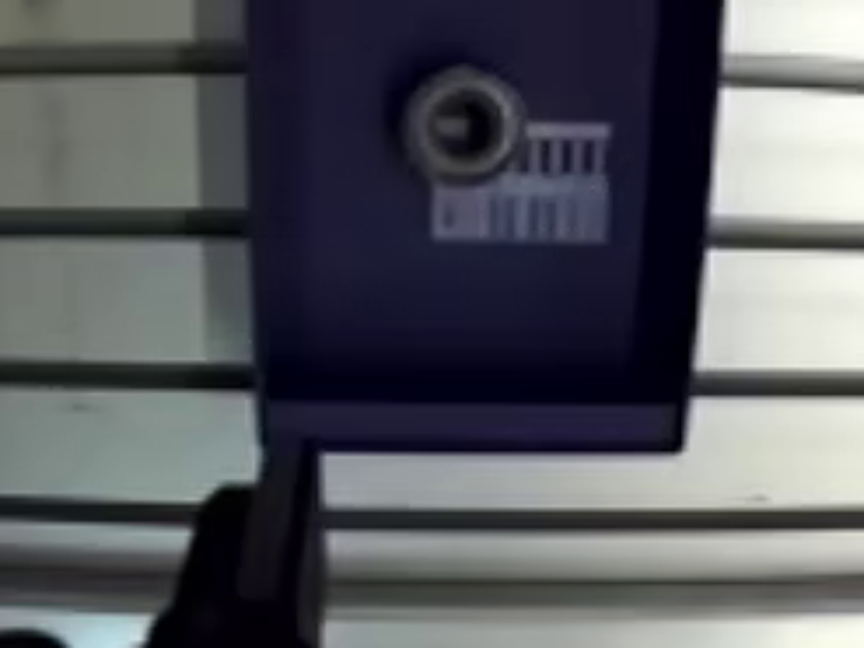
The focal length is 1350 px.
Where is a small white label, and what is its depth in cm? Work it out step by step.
Pixel: (543, 208)
Opposite edges: (521, 145), (521, 243)
Span in the image = 243 - 145 = 98 px
Actual span: about 2.9 cm
Distance = focal length * actual span / span in the image = 1350 * 2.9 / 98 = 39.9 cm
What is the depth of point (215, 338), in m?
0.409
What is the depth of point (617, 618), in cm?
43.9
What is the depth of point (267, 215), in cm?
37.5
